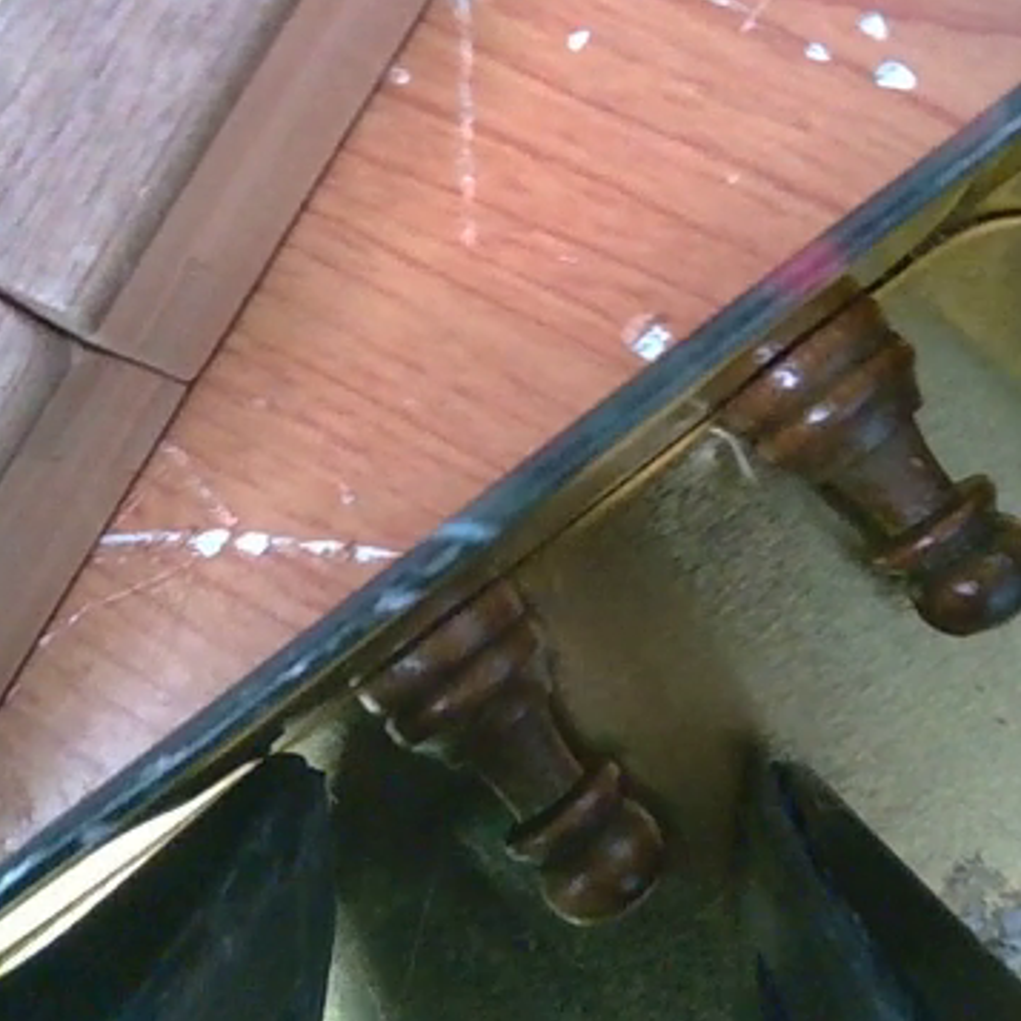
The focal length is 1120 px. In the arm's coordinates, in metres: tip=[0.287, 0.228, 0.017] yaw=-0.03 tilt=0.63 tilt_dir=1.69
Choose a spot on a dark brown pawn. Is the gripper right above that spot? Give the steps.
Dark brown pawn: pixel (467, 702)
Going straight down, the gripper lands at: (546, 805)
Gap right in the image ~ -0.006 m
Gap up in the image ~ 0.009 m
Image right, in the arm's axes = (cos(yaw), sin(yaw)) = (cos(-0.03), sin(-0.03)) = (1.000, -0.030)
Image up, in the arm's axes = (-sin(yaw), cos(yaw)) = (0.030, 1.000)
Move = gap right * image right + gap up * image up = -0.006 * (1.000, -0.030) + 0.009 * (0.030, 1.000) = (-0.006, 0.009) m
New position = tip + move = (0.287, 0.228) + (-0.006, 0.009) = (0.281, 0.237) m
Distance to move = sqrt((-0.006)**2 + 0.009**2) = 0.011 m
Lined up (within 0.02 m)? 0.011 < 0.02, so yes
